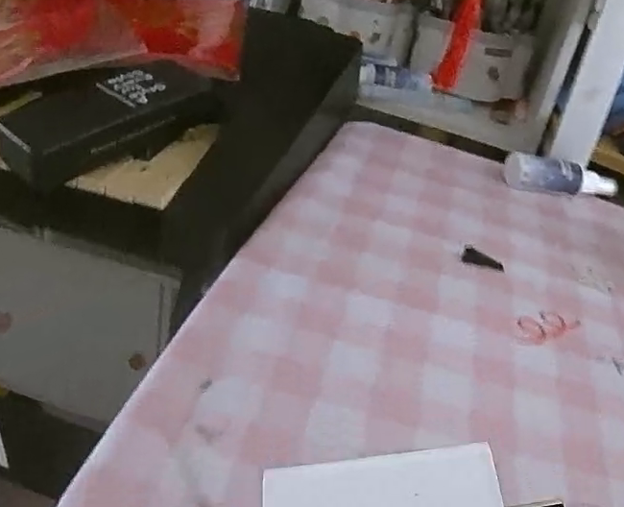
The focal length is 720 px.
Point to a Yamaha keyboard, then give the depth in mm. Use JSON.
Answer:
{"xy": [276, 96], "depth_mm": 605}

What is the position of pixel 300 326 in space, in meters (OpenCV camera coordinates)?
(-0.007, 0.042, 0.409)

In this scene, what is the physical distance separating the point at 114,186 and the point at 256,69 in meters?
0.204

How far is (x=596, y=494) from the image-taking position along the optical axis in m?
0.329

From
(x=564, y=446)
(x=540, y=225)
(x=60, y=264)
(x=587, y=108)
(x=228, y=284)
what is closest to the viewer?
(x=564, y=446)

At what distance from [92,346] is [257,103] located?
24.71 inches

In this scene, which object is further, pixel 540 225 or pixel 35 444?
pixel 35 444

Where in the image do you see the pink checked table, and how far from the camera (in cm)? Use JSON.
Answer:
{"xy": [427, 311], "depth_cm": 44.8}

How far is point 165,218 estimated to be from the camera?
0.478 metres

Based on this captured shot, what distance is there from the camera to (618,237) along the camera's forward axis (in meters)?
0.614

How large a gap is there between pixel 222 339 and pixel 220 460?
88 millimetres

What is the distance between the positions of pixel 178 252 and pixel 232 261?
0.158ft

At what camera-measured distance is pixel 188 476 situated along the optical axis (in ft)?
0.986

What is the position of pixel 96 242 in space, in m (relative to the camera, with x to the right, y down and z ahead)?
(-0.154, -0.011, 0.495)

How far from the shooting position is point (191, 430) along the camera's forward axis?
32.5 centimetres

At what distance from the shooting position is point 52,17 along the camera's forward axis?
2.075 ft

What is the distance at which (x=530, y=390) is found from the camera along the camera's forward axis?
39.6cm

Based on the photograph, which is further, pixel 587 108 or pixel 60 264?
pixel 60 264

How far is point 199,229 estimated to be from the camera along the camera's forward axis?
475mm
